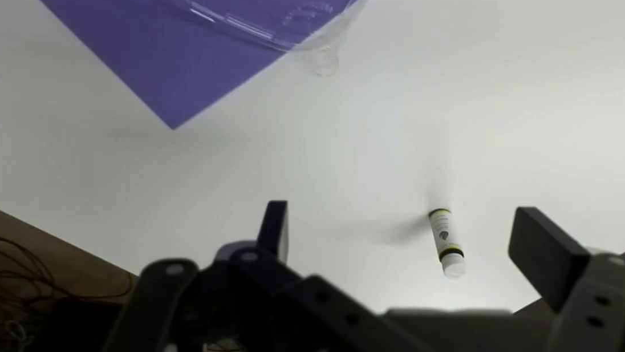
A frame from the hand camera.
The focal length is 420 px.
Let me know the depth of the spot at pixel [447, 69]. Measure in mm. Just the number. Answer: 353
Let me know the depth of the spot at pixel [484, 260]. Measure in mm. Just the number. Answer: 481
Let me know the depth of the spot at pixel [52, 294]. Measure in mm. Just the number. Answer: 1778
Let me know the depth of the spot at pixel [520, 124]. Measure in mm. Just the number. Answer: 378
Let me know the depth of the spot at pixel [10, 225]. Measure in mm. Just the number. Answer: 1558
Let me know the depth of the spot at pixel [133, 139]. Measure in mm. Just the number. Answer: 421
